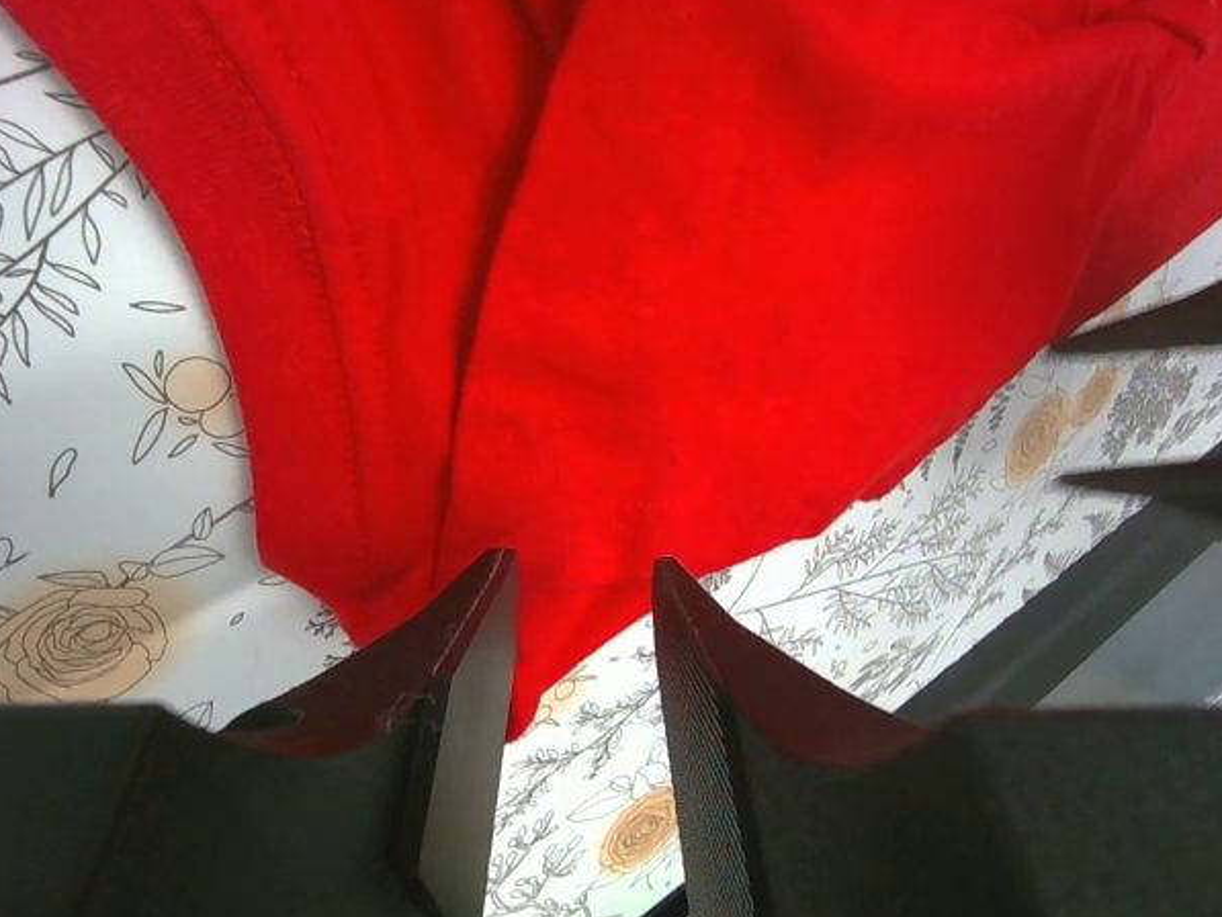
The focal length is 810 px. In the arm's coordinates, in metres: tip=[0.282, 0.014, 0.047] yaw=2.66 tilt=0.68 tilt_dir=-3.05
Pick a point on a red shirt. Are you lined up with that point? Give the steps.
Red shirt: pixel (766, 283)
Where the gripper would land if lowered straight down: (515, 513)
Gap right in the image ≈ 0.063 m
Gap up in the image ≈ 0.039 m
Image right, in the arm's axes = (cos(yaw), sin(yaw)) = (cos(2.66), sin(2.66)) = (-0.886, 0.463)
Image up, in the arm's axes = (-sin(yaw), cos(yaw)) = (-0.463, -0.886)
Move = gap right * image right + gap up * image up = 0.063 * (-0.886, 0.463) + 0.039 * (-0.463, -0.886) = (-0.074, -0.005) m
Goal = tip + move = (0.282, 0.014) + (-0.074, -0.005) = (0.208, 0.009) m
Length of the move = sqrt((-0.074)^2 + (-0.005)^2) = 0.074 m
Lined up (within 0.02 m)? 0.074 >= 0.02, so no
